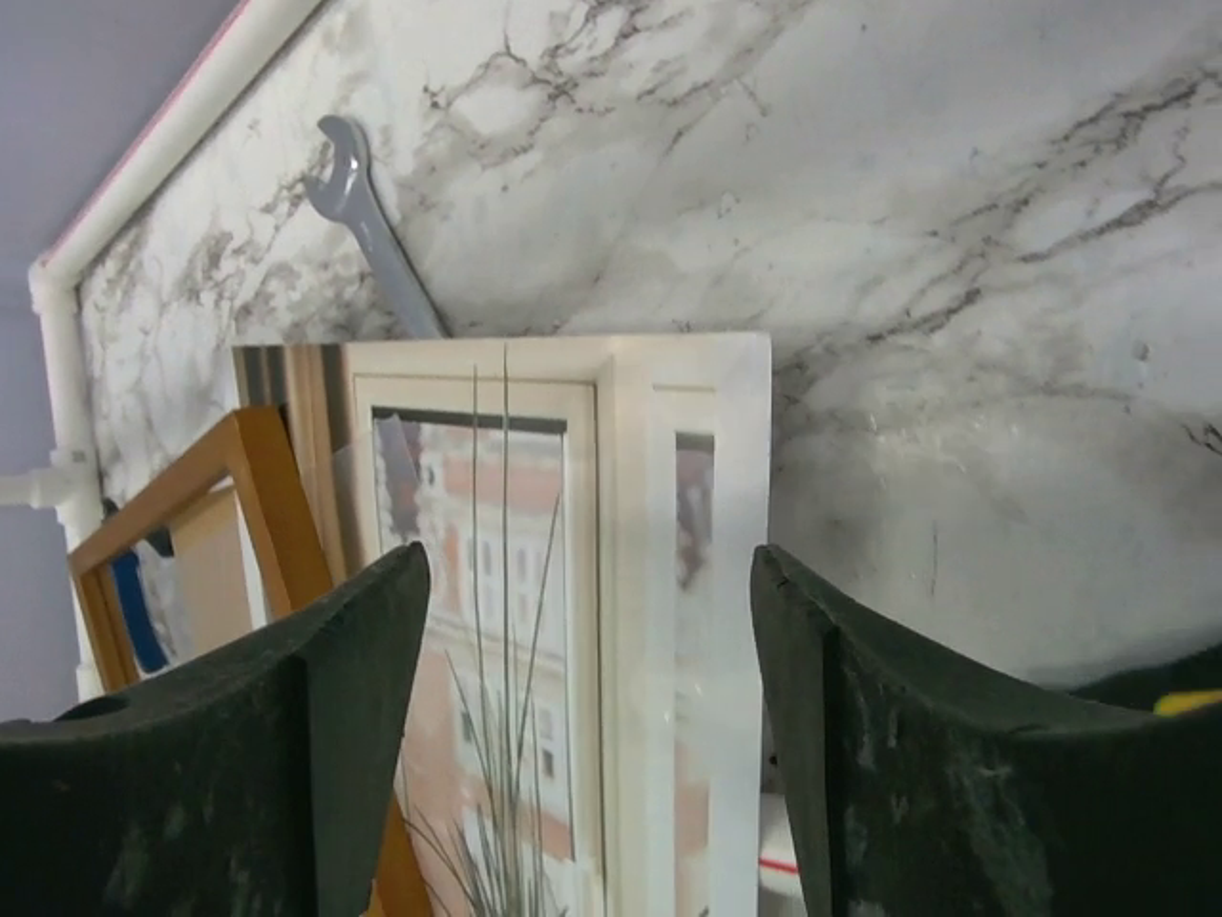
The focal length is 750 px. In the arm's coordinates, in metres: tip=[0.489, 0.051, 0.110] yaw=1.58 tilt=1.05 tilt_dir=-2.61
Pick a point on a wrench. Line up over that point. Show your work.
Wrench: pixel (346, 199)
Spot straight below the gripper: (807, 522)
Gap right in the image ~ -0.228 m
Gap up in the image ~ 0.143 m
Image right, in the arm's axes = (cos(yaw), sin(yaw)) = (cos(1.58), sin(1.58)) = (-0.009, 1.000)
Image up, in the arm's axes = (-sin(yaw), cos(yaw)) = (-1.000, -0.009)
Move = gap right * image right + gap up * image up = -0.228 * (-0.009, 1.000) + 0.143 * (-1.000, -0.009) = (-0.141, -0.229) m
Goal = tip + move = (0.489, 0.051) + (-0.141, -0.229) = (0.348, -0.178) m
Distance to move = sqrt((-0.141)**2 + (-0.229)**2) = 0.269 m
Lined up to begin with (within 0.02 m)? 0.269 >= 0.02, so no
